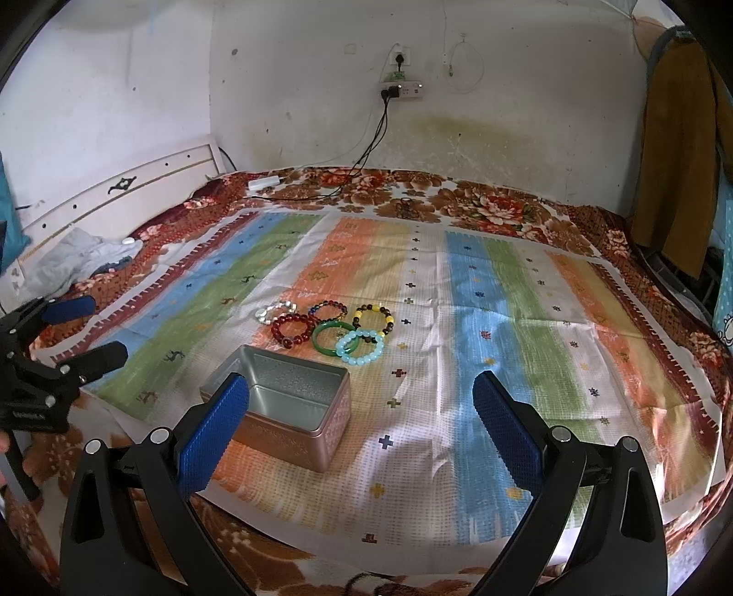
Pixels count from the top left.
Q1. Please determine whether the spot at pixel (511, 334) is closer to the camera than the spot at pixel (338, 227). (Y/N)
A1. Y

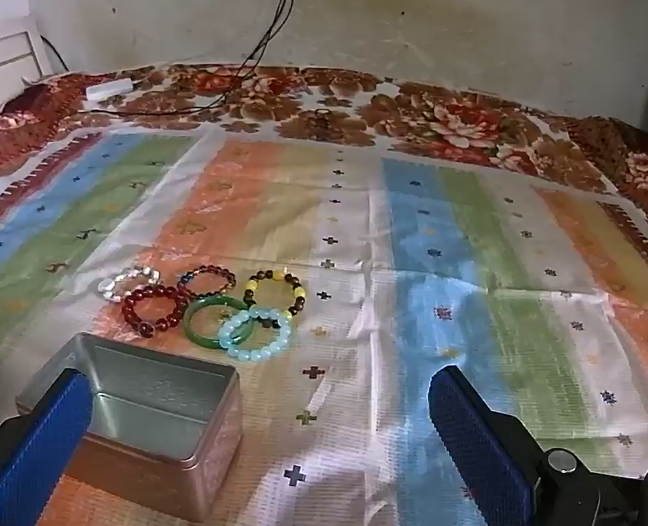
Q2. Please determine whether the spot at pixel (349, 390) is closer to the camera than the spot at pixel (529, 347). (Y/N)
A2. Y

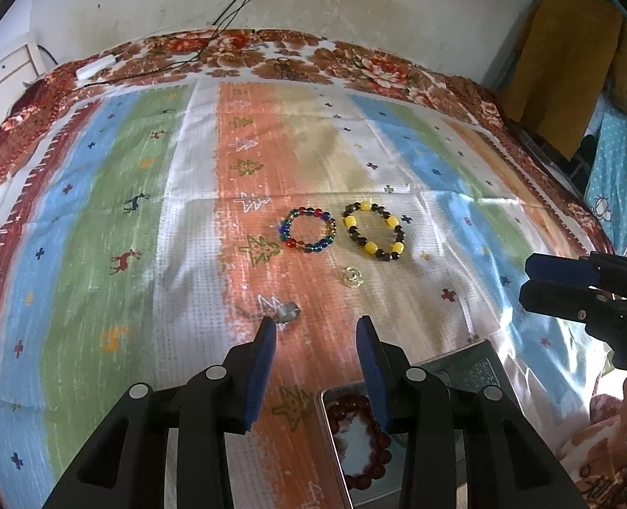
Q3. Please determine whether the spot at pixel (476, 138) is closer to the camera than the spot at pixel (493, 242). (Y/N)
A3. N

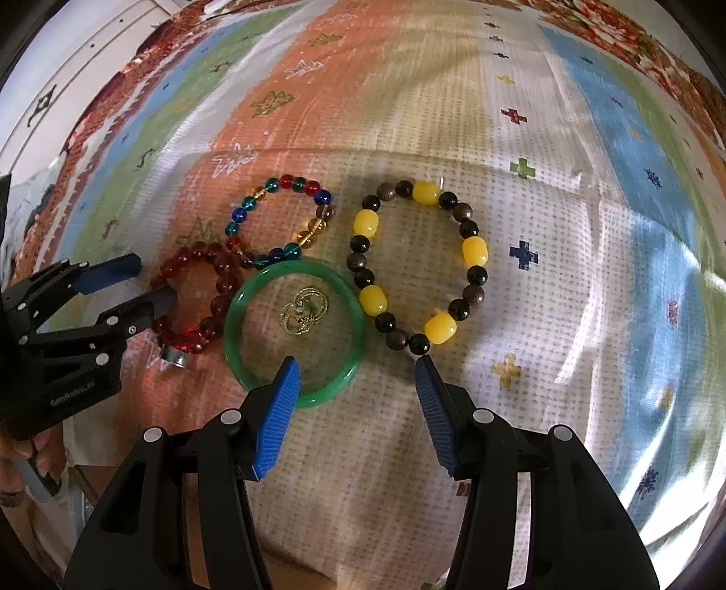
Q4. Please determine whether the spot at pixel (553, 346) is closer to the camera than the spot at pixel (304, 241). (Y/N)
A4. Y

